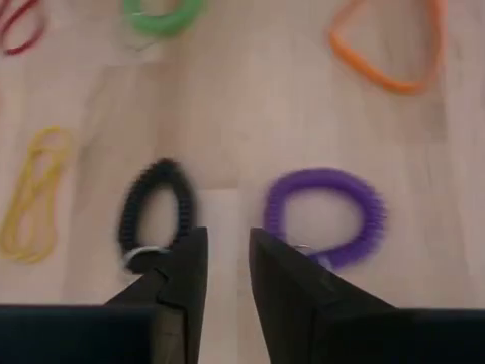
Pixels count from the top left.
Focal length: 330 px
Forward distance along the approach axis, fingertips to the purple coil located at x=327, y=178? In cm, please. around 4.5cm
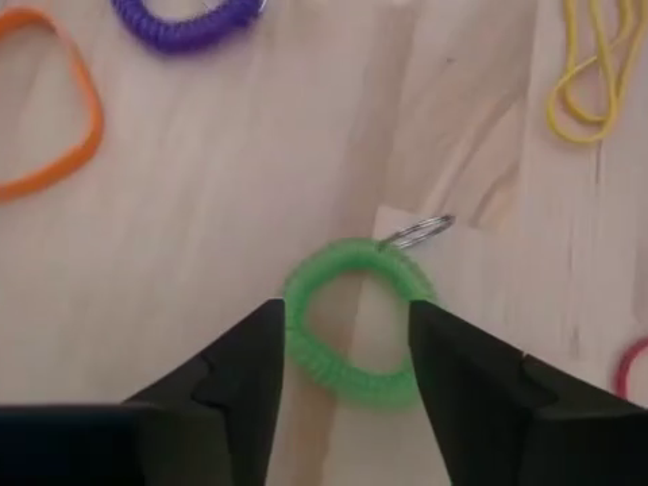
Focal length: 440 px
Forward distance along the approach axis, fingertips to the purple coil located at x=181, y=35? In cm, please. around 6.4cm
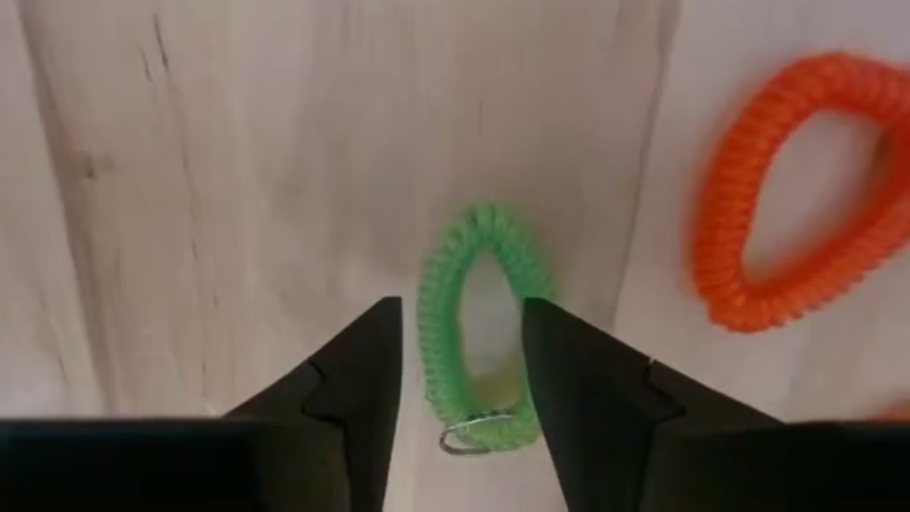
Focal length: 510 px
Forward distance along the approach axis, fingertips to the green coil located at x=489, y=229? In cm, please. around 1.2cm
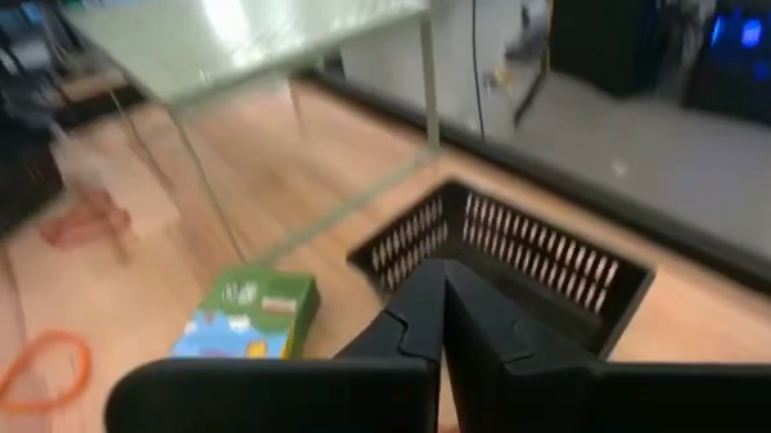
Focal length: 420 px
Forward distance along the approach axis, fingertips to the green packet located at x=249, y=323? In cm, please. around 12.7cm
